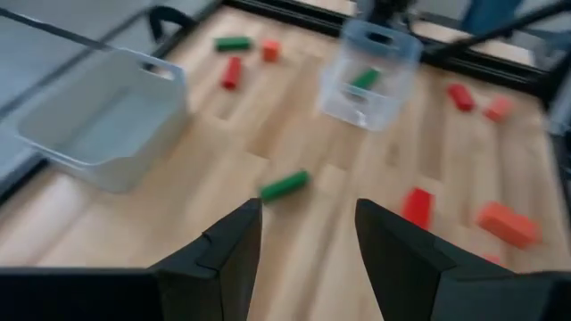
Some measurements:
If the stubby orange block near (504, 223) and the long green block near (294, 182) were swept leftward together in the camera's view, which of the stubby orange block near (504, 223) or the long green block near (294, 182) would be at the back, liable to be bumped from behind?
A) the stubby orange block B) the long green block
A) the stubby orange block
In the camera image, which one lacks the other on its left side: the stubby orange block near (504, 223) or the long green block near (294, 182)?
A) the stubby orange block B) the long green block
B) the long green block
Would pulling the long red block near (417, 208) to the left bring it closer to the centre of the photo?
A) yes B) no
A) yes
